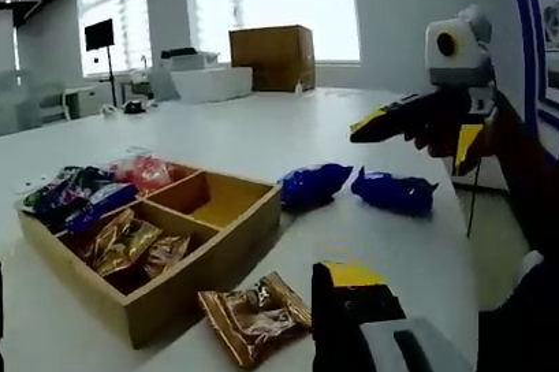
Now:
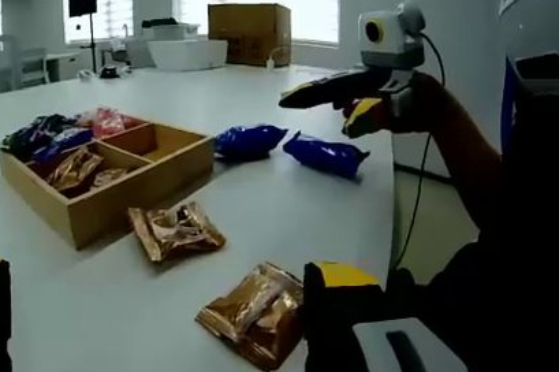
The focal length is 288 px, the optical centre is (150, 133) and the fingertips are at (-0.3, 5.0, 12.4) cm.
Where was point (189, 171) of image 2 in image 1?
[257, 230]
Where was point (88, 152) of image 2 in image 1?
[135, 218]
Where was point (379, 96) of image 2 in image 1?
[476, 121]
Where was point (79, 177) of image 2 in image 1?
[130, 254]
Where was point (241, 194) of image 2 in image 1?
[316, 252]
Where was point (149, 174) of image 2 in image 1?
[219, 246]
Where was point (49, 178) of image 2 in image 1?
[88, 252]
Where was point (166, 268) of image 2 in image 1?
[253, 367]
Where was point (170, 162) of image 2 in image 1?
[240, 227]
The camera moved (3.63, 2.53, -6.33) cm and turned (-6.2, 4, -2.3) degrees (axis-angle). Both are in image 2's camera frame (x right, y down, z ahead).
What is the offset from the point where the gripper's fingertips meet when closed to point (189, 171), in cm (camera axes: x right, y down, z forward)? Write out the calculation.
Same point in image 1: (257, 230)
Lens distortion: too large to triangulate
Depth by eye ≈ 32.3 cm
Right of the camera = (x − centre x) × depth / focal length = (189 − 150) × 32.3 / 288 = 4.4 cm
Down from the camera = (y − centre y) × depth / focal length = (171 − 133) × 32.3 / 288 = 4.3 cm
From the fingertips = (right, down, depth) − fingertips = (4.4, 4.3, 32.3) − (-0.3, 5.0, 12.4) = (4.7, -0.7, 19.9) cm
Between the fingers? no
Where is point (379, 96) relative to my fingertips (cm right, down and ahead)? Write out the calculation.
Same point in image 1: (476, 121)
Lens distortion: too large to triangulate
Depth by eye ≈ 20.2 cm
Right of the camera ≈ 21.1 cm
Down from the camera ≈ -3.4 cm
From the fingertips = (right, down, depth) − fingertips = (21.1, -3.4, 20.2) − (-0.3, 5.0, 12.4) = (21.4, -8.4, 7.8) cm
Between the fingers? no
